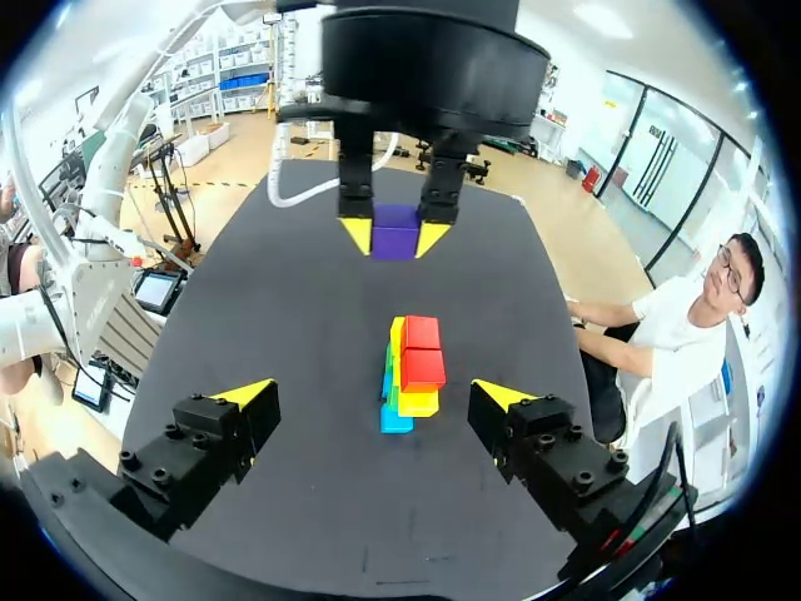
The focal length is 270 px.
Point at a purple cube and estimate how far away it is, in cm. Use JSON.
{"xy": [396, 224], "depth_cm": 17.7}
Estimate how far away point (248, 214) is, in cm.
46.7
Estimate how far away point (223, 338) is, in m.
0.308
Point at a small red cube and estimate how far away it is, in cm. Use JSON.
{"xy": [421, 363], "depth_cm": 20.5}
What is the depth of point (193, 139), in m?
1.936
